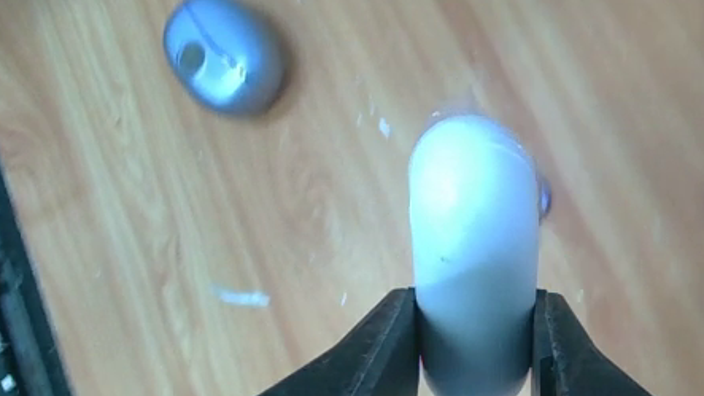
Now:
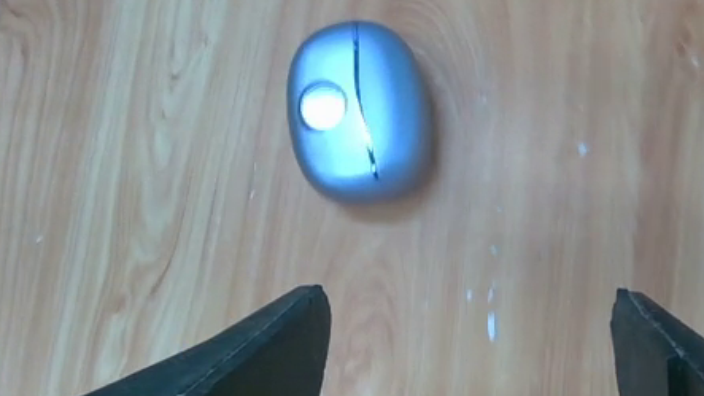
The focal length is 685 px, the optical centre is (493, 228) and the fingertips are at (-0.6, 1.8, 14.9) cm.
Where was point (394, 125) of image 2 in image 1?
[246, 45]
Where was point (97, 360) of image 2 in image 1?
[171, 321]
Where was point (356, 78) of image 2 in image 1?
[202, 29]
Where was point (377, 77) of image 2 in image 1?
[218, 23]
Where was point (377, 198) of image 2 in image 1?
[268, 98]
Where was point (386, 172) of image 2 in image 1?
[259, 76]
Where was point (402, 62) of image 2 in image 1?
[231, 6]
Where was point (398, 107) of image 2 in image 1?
[242, 33]
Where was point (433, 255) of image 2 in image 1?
[323, 110]
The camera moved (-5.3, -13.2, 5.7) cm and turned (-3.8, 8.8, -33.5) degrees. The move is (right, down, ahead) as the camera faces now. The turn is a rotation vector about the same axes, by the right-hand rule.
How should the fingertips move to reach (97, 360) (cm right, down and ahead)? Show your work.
In image 1: (171, 321)
Lens distortion: small
Corrected for the turn = (171, 321) rotated by (3.8, -8.8, 33.5) degrees = (52, 41)
Disparity in y = 41 - 360 = -319 px
Pixels from centre = 41 - 228 = -187 px
Depth = (focal length * move down - pixels from centre * move ahead) / disparity = (685 * (-13.2) - (-187) * 5.7) / (-319) = (-9042 - (-1065.9)) / (-319) = -7976.1 / (-319) = 25.0 cm
Right of the camera: about -14.6 cm
Down from the camera: about 4.9 cm
From the fingertips = (right, down, depth) - fingertips = (-14.6, 4.9, 25.0) - (-0.6, 1.8, 14.9) = (-14.0, 3.1, 10.1) cm
Would closing now pinch that exact spot? no
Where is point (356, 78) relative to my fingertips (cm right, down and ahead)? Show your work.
In image 1: (202, 29)
Lens distortion: small
Corrected for the turn = (202, 29) rotated by (3.8, -8.8, 33.5) degrees = (257, -207)
Disparity in y = -207 - 78 = -285 px
Pixels from centre = -207 - 228 = -435 px
Depth = (focal length * move down - pixels from centre * move ahead) / disparity = (685 * (-13.2) - (-435) * 5.7) / (-285) = (-9042 - (-2479.5)) / (-285) = -6562.5 / (-285) = 23.0 cm
Right of the camera = (x - centre x) * depth / focal length = (356 - 493) * 23.0 / 685 = -4.6 cm
Down from the camera = (y - centre y) * depth / focal length = (78 - 228) * 23.0 / 685 = -5.0 cm
From the fingertips = (right, down, depth) - fingertips = (-4.6, -5.0, 23.0) - (-0.6, 1.8, 14.9) = (-4.0, -6.8, 8.1) cm
Would closing now pinch that exact spot? no
